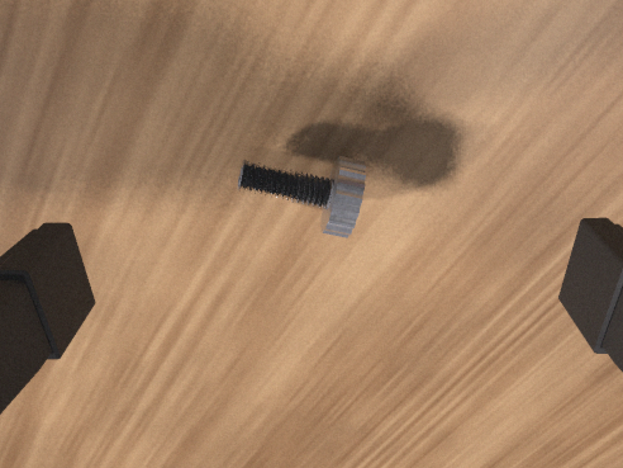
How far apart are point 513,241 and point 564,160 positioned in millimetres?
26

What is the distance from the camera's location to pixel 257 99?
11.2 centimetres

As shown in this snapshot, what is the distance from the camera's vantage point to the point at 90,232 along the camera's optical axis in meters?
0.133

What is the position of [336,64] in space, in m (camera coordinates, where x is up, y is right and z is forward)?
(0.039, 0.006, 0.108)

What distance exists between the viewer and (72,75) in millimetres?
110

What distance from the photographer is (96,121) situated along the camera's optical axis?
0.116 meters

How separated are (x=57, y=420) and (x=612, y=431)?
0.202 meters

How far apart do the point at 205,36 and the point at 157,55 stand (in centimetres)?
1.2

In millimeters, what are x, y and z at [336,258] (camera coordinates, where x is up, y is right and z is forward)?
(-7, 7, 137)

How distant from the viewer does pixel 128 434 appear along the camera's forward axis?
180 millimetres

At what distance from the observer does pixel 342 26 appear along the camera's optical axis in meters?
0.103

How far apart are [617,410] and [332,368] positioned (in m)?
0.106

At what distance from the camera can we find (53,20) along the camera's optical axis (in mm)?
104

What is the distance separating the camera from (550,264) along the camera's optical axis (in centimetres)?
13.7
